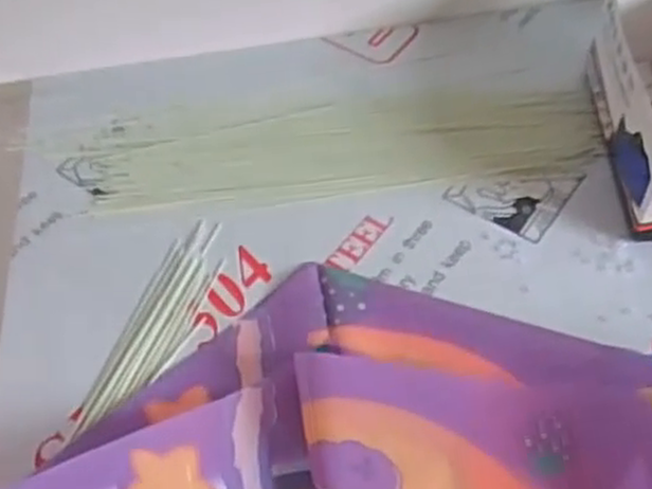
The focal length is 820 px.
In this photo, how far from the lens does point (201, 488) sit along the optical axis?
54.3 centimetres

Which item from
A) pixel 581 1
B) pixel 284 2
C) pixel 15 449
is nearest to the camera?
pixel 15 449

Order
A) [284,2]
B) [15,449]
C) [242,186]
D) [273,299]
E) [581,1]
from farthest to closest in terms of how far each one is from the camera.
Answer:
[284,2], [581,1], [242,186], [273,299], [15,449]

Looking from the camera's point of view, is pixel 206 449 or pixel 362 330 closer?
pixel 206 449

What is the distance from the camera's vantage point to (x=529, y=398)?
0.56m

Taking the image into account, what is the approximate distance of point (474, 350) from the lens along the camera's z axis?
59.9 centimetres

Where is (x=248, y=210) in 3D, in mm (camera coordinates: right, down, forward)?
(-68, -30, 715)

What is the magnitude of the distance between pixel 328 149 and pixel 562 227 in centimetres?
22.0

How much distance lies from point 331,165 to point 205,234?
0.13 metres

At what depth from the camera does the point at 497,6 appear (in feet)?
2.79

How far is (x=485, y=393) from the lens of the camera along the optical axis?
57.2cm

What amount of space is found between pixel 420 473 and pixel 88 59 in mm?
1094

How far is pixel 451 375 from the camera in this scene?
22.90 inches

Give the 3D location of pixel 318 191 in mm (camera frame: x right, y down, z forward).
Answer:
(-7, -47, 728)

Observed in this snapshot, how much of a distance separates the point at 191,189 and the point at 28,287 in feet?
0.53

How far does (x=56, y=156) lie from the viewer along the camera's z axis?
77.3cm

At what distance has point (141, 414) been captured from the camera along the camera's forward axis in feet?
1.95

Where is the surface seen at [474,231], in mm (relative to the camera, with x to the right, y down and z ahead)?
(123, -11, 683)

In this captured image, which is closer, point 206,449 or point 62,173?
point 206,449

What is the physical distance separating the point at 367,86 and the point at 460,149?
0.397 ft

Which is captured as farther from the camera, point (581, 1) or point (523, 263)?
point (581, 1)

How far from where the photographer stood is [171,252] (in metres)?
0.69

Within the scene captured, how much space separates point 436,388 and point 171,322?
0.706 ft
